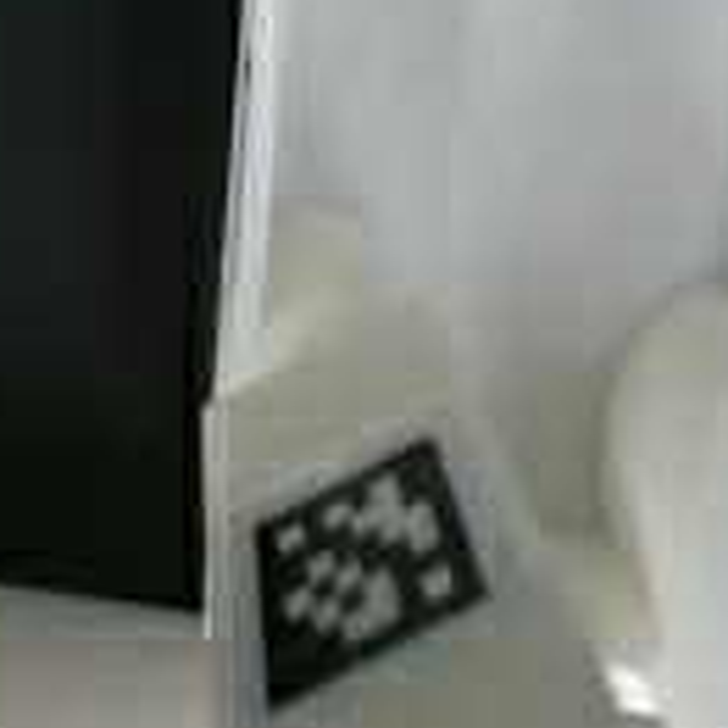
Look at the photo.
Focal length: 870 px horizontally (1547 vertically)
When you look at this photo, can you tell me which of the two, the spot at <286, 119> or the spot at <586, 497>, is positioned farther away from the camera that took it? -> The spot at <586, 497> is the farther one.
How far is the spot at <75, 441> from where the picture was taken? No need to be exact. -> Around 14 cm.
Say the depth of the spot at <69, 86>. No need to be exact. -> Around 13 cm.
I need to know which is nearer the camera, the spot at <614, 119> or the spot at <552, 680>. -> The spot at <552, 680> is the nearer one.
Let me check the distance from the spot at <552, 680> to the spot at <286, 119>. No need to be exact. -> Close to 8 cm.
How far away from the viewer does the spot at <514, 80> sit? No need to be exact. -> Looks like 14 cm.
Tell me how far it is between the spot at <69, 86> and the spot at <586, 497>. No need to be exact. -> My estimate is 10 cm.
